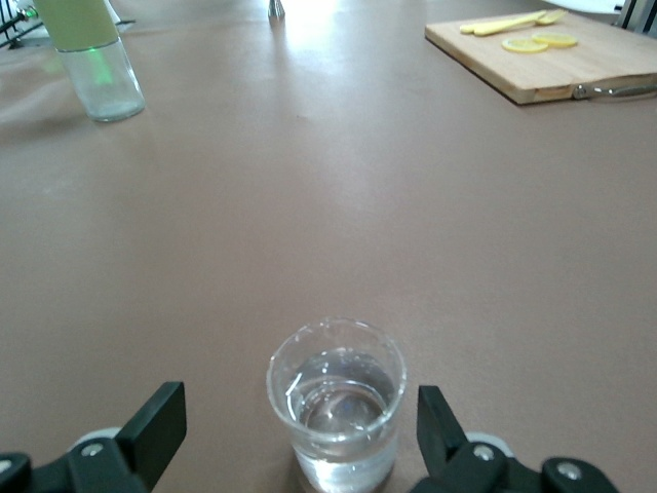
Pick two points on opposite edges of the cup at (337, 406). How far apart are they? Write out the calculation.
True size ≈ 4.4 cm
Opposite edges: (271, 406), (398, 406)
Apparent size = 398 - 271 = 127 px
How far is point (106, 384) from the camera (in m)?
0.21
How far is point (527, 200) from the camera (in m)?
0.30
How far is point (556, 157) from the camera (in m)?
0.34
